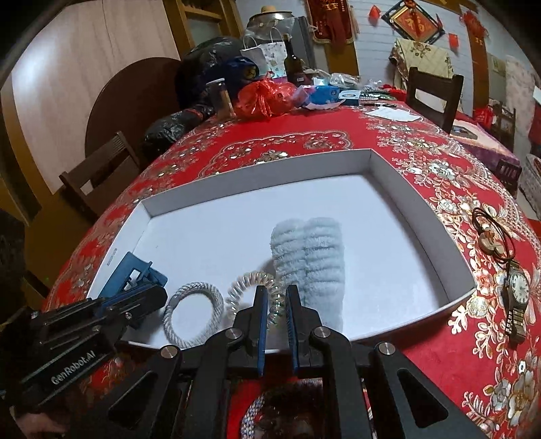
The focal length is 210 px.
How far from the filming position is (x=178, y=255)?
0.699 ft

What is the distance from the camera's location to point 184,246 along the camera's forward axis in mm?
221

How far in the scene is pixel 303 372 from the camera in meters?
0.07

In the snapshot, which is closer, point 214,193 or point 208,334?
point 208,334

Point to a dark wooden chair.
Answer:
(434, 96)

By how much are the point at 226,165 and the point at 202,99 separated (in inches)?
41.76

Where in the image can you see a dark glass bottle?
(293,62)

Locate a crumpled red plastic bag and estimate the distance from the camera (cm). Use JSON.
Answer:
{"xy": [264, 98], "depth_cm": 54.4}

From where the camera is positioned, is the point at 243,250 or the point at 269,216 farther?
the point at 269,216

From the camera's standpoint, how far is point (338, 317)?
0.11 m

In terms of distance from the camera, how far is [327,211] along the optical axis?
209 millimetres

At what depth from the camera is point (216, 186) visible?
0.868 feet

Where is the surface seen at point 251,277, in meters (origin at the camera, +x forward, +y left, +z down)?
(0.153, 0.016, 0.028)

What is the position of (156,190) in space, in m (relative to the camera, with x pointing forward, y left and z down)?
(0.370, 0.235, -0.100)

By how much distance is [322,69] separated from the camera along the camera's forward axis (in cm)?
183.9

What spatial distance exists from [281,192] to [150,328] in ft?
0.68

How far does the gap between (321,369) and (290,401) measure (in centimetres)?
5.7

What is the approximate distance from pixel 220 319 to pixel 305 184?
0.608 feet

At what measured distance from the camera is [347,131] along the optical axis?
0.38 metres

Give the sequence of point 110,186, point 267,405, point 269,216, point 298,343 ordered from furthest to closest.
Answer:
point 110,186
point 269,216
point 267,405
point 298,343
